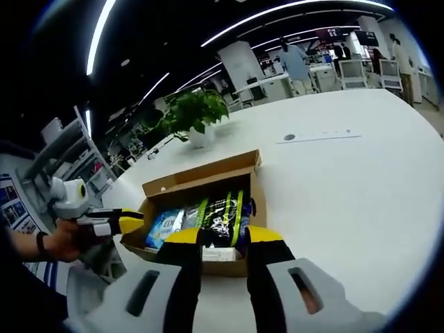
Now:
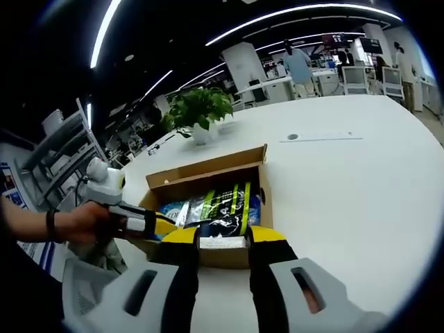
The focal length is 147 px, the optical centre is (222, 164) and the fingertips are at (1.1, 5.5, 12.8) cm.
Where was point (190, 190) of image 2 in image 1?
[185, 198]
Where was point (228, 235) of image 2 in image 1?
[220, 245]
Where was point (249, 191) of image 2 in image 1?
[241, 199]
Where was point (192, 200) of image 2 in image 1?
[187, 207]
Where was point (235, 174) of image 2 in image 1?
[228, 182]
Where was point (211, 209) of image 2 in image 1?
[204, 218]
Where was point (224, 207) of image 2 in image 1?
[217, 216]
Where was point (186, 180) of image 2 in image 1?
[182, 188]
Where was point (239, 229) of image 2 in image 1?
[230, 241]
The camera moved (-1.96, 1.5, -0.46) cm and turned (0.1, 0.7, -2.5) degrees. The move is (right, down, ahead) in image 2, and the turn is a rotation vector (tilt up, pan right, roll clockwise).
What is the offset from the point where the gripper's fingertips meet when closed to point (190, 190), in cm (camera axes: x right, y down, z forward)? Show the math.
In image 1: (185, 198)
Lens distortion: small
With the camera's turn undone = (185, 198) rotated by (-0.1, -0.7, 2.5) degrees = (182, 197)
Disparity in x = 182 - 190 = -8 px, too small to triangulate
Estimated depth ≈ 32.3 cm
Right of the camera ≈ -7.3 cm
Down from the camera ≈ 5.9 cm
Offset = (right, down, depth) - fingertips = (-7.3, 5.9, 32.3) - (1.1, 5.5, 12.8) = (-8.4, 0.4, 19.5) cm
Would the fingertips close on that exact spot? no
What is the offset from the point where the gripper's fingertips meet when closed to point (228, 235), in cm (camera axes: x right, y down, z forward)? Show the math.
In image 1: (220, 245)
Lens distortion: too large to triangulate
Estimated depth ≈ 19.2 cm
Right of the camera ≈ 0.8 cm
Down from the camera ≈ 10.2 cm
Offset = (right, down, depth) - fingertips = (0.8, 10.2, 19.2) - (1.1, 5.5, 12.8) = (-0.3, 4.7, 6.4) cm
Would the fingertips close on that exact spot? no
